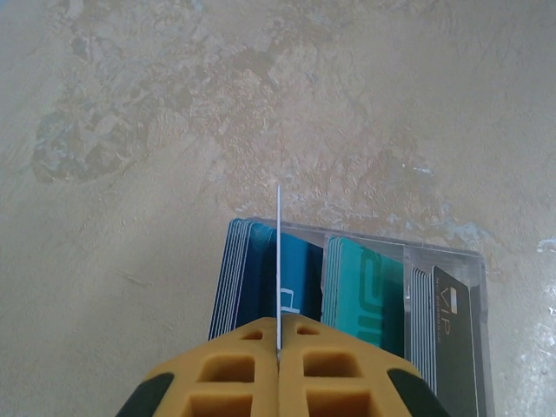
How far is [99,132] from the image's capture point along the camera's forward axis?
0.233 meters

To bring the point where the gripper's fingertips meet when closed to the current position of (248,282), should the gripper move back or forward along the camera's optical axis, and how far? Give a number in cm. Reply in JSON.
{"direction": "forward", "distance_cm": 2.3}

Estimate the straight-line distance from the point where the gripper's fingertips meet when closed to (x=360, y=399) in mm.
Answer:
38

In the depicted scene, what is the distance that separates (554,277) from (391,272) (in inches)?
4.22

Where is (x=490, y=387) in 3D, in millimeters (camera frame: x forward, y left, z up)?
(163, -105, -88)

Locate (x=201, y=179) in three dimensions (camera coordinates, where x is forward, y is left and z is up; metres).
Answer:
(0.214, 0.046, 0.017)

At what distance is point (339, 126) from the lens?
0.221 meters

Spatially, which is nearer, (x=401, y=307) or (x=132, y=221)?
(x=401, y=307)

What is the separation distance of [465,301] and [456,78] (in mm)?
153

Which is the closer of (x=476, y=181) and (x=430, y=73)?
(x=476, y=181)

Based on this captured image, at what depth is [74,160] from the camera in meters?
0.226

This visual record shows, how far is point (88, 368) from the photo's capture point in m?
0.179

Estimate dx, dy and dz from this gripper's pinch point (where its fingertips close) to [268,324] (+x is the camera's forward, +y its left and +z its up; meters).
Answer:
(-0.009, 0.002, 0.005)

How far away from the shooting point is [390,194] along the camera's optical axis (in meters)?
0.202

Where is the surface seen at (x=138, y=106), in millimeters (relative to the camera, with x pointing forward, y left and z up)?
(238, 96, 71)

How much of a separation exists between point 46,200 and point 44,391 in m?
0.112

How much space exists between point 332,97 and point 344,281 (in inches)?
5.65

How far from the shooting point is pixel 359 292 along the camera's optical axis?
0.132 m

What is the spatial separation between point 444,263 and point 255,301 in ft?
0.285

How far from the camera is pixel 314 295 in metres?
0.134

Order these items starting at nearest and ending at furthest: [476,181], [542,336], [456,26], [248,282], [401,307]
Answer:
[248,282]
[401,307]
[542,336]
[476,181]
[456,26]

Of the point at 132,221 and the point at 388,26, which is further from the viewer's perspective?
the point at 388,26

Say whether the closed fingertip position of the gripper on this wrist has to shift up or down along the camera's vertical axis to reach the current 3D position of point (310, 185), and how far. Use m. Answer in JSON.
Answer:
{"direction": "up", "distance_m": 0.047}

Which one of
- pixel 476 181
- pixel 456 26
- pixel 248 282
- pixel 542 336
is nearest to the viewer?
pixel 248 282

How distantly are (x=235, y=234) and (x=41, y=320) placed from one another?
14.6cm

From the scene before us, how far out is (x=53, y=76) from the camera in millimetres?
254

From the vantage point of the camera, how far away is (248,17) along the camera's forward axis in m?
0.261
